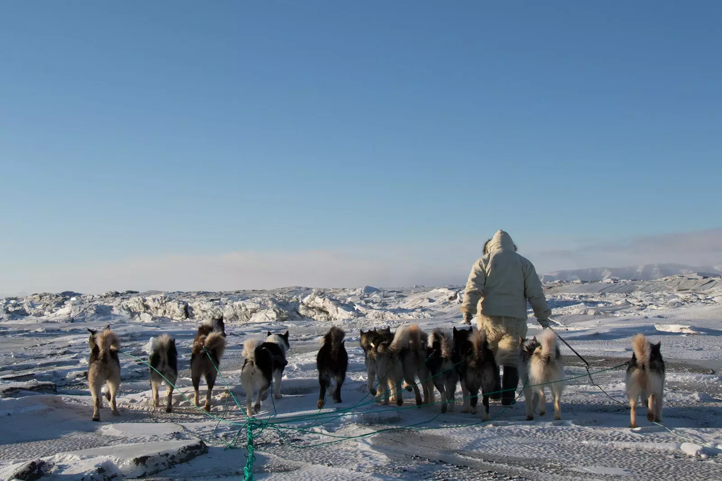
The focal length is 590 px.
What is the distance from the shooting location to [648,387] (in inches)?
228

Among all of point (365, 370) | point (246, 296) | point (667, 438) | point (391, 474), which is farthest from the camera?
point (246, 296)

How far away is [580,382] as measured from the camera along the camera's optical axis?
858 centimetres

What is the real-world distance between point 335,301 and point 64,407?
803 inches

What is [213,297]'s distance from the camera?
39500 millimetres

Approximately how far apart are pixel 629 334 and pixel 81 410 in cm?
1279

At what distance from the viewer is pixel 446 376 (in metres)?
7.02

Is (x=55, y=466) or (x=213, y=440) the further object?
(x=213, y=440)

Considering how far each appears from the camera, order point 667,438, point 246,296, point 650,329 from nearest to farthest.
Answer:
point 667,438
point 650,329
point 246,296

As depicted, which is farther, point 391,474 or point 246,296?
point 246,296

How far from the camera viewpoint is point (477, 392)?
6793 mm

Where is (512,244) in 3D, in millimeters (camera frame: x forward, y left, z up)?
(7781, -2005, -57)

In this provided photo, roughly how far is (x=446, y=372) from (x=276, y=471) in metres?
3.01

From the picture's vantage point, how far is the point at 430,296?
3188 centimetres

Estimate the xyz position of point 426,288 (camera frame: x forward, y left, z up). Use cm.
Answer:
(4619, -513, -374)

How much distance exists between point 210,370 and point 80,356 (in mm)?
8086

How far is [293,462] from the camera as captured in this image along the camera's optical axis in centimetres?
477

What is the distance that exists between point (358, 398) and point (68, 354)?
1006cm

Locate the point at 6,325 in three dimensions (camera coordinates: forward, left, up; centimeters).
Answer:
(2991, 1804, -431)

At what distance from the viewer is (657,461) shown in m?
4.67

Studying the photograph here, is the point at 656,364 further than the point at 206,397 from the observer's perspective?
No

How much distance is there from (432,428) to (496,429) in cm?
64

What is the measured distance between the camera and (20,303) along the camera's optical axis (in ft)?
134
